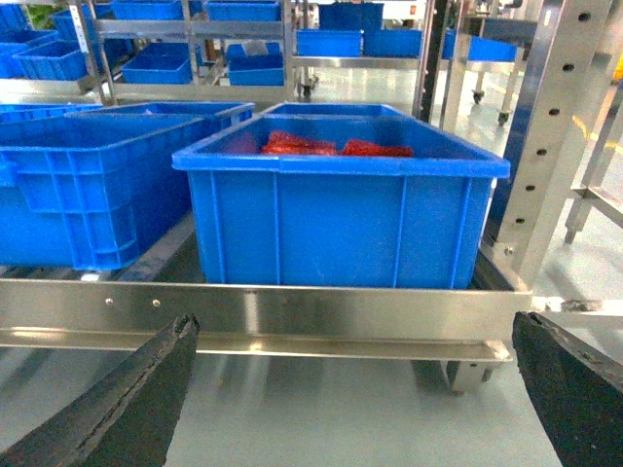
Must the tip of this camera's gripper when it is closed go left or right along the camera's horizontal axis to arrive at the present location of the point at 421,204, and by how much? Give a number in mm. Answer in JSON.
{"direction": "right", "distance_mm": 104}

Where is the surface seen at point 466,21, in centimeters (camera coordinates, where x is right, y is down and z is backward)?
(36.5, -54.5, -95.4)

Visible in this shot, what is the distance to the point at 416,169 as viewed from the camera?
1.303 ft

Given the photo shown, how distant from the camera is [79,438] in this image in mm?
61

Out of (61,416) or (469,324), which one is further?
(469,324)

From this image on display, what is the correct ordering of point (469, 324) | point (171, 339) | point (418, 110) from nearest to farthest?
point (171, 339), point (469, 324), point (418, 110)

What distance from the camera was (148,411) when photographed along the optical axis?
0.247 ft

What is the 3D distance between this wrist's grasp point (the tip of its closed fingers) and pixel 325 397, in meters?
0.72

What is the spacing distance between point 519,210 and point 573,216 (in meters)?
0.90

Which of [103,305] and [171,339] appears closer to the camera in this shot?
[171,339]

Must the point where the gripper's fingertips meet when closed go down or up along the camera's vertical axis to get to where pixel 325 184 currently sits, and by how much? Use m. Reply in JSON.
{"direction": "up", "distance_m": 0.085}

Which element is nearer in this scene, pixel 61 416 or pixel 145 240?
pixel 61 416

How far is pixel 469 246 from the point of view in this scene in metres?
0.45

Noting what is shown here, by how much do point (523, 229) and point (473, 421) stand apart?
0.39 meters

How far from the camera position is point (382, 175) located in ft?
1.34

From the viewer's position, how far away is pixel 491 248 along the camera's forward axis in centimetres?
57.2

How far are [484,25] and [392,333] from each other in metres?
0.73

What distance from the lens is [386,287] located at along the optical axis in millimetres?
471

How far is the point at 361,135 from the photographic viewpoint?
33.33 inches

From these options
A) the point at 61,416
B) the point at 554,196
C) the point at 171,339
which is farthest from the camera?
the point at 554,196

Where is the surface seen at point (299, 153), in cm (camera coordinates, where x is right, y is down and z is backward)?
(-3.7, -17.7, -76.8)

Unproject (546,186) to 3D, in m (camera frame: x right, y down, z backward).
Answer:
(0.308, -0.077, -0.524)

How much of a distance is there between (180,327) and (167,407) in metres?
0.02

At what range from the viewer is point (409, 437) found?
69.2 centimetres

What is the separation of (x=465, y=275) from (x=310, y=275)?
0.610 ft

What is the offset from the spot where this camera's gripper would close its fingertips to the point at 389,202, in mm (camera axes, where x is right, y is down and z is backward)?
(68, -66, -321)

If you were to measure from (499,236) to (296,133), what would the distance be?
0.47 m
